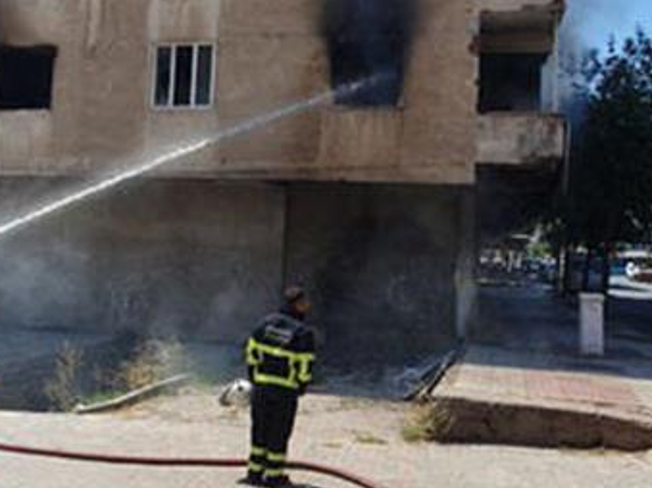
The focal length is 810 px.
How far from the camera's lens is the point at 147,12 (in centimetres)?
1540

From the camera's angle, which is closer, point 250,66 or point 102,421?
point 102,421

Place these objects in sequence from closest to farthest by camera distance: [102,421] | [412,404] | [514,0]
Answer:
1. [102,421]
2. [412,404]
3. [514,0]

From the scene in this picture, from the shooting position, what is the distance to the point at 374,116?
14.4m

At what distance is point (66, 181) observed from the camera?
1613 centimetres

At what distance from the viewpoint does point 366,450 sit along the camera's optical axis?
7299mm

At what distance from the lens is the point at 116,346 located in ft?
48.1

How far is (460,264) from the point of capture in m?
15.5

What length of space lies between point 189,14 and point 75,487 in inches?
449

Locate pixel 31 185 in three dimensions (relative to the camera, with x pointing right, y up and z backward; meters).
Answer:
(-6.25, 1.24, -16.56)

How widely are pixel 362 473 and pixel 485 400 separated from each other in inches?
101

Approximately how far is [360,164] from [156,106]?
13.7 feet

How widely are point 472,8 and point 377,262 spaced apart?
498cm

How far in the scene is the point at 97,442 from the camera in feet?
23.1

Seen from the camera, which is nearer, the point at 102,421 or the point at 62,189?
the point at 102,421

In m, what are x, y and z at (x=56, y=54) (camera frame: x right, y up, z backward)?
(-5.59, 3.93, -16.04)

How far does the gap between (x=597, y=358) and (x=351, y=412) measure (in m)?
4.99

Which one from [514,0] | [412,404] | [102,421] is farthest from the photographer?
[514,0]

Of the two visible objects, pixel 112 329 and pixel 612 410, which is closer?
pixel 612 410

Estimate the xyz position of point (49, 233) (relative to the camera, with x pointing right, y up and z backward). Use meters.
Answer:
(-5.82, 0.22, -16.45)

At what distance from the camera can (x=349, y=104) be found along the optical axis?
14832 millimetres

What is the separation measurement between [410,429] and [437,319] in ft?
23.7

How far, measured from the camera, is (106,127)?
1541 cm
